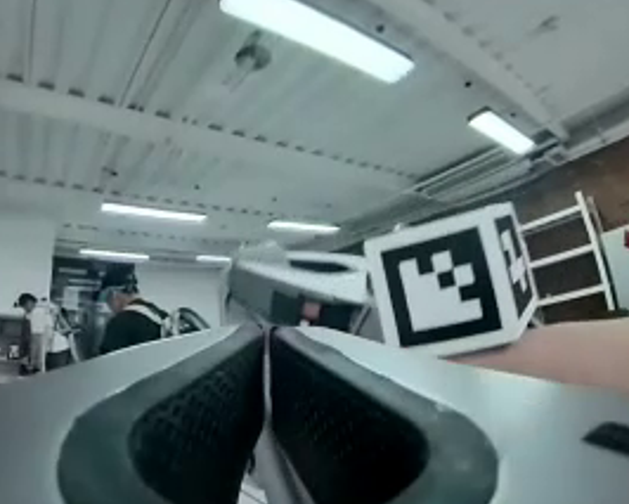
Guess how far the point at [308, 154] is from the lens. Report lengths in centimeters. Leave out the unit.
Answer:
363.2
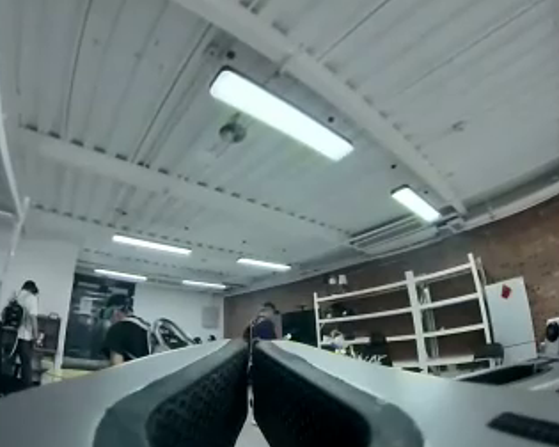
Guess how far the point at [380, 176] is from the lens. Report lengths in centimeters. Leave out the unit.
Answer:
314.7
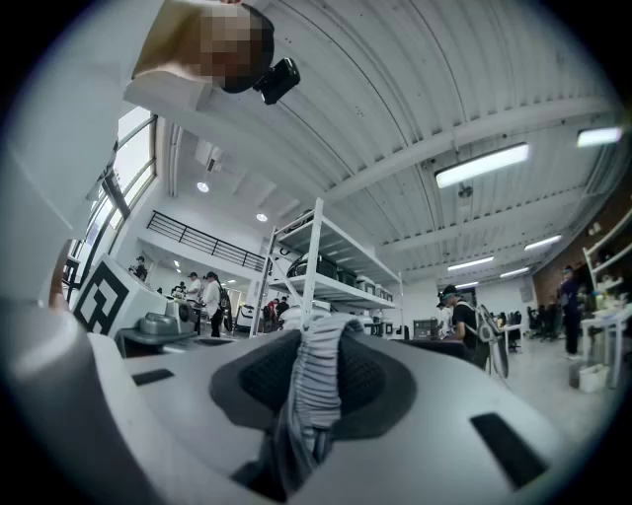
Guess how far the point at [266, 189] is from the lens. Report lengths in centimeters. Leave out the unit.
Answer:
410.1
